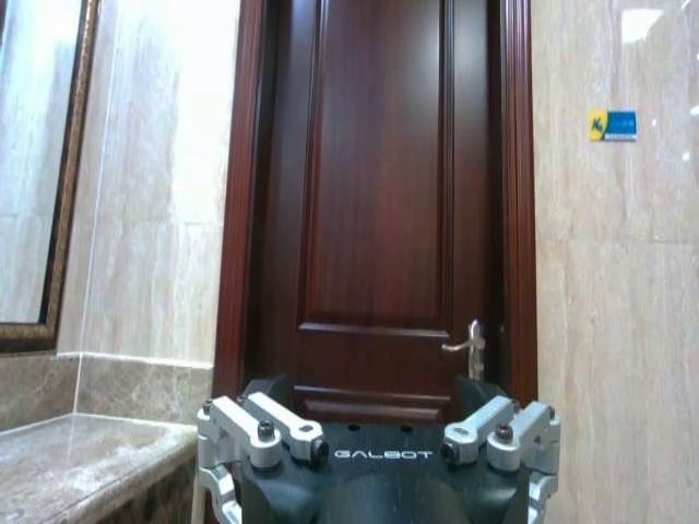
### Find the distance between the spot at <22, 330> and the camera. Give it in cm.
78.8 centimetres

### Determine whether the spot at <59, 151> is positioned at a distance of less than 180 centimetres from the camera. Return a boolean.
true

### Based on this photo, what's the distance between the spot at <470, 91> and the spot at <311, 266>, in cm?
62.6 centimetres

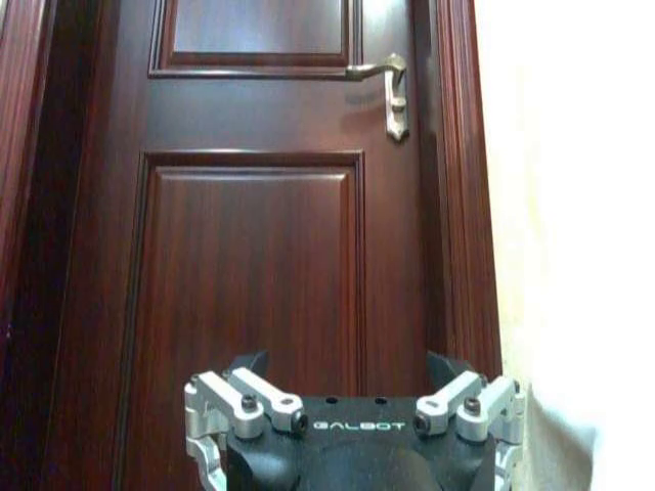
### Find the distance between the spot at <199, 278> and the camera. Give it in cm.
62.5 centimetres

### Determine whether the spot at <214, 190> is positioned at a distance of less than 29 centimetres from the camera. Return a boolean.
false

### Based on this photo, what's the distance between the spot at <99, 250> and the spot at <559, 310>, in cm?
80.9 centimetres

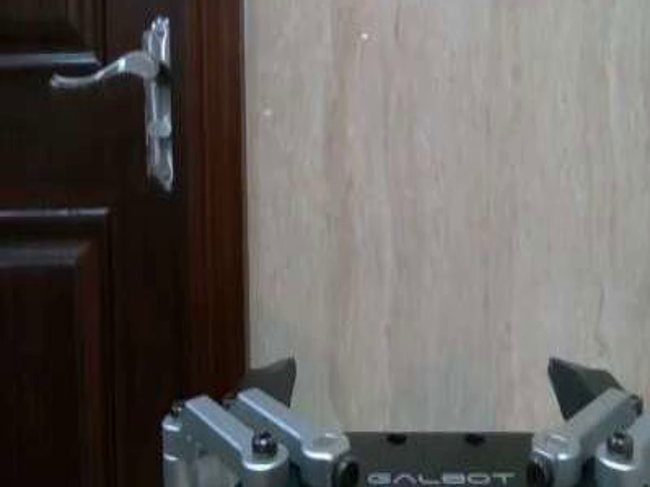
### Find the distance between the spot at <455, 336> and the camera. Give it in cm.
52.7 centimetres

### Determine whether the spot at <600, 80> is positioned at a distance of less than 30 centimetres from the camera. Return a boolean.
false

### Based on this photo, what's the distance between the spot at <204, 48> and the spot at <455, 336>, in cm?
32.4 centimetres

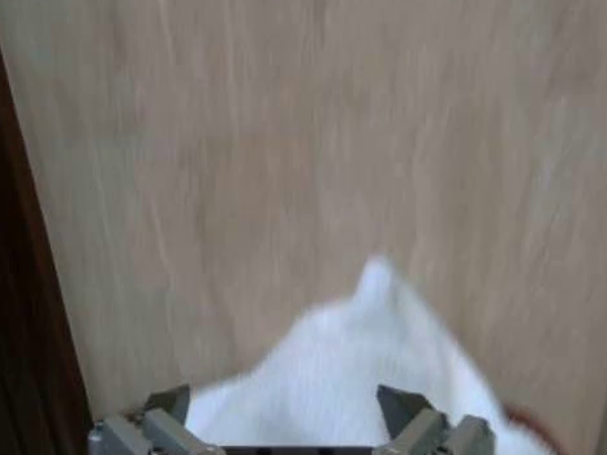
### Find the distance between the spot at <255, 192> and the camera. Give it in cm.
34.7 centimetres

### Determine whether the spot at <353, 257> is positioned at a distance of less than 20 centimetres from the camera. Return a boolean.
false

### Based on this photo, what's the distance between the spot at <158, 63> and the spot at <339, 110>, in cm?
14.0 centimetres

